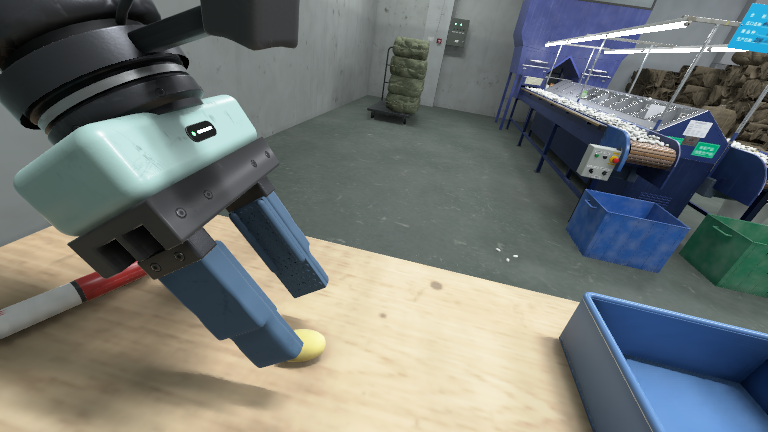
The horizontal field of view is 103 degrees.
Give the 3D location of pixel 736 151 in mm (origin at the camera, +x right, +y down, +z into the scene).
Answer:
(2567, -470, 2259)

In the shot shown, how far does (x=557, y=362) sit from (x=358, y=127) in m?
4.564

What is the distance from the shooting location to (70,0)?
0.110m

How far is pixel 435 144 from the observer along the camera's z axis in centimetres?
432.7

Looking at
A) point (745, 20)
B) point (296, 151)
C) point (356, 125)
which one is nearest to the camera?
point (745, 20)

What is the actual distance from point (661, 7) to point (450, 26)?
3922 millimetres

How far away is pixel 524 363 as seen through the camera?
0.776 ft

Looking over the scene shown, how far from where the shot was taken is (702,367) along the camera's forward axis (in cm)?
24.5

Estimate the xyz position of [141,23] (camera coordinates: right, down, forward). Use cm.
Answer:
(-10.6, -8.4, 13.6)

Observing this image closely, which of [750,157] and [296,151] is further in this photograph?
[296,151]

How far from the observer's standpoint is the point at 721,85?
17.669ft

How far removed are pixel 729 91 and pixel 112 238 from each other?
8158 millimetres

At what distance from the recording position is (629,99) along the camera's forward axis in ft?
10.414

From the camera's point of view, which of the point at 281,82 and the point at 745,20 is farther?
the point at 281,82

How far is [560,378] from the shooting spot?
229 mm

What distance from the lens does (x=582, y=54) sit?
5.180m

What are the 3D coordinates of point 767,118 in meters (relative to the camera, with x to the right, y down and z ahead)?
(5.754, -1.463, 4.655)

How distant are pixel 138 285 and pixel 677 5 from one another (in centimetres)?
894.3

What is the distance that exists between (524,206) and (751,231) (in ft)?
4.994

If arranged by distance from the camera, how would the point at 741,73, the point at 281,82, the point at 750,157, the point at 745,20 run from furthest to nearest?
the point at 741,73 → the point at 281,82 → the point at 750,157 → the point at 745,20

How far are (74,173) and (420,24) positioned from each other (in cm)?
779.4

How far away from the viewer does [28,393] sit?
0.564 feet

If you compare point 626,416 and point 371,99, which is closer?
point 626,416
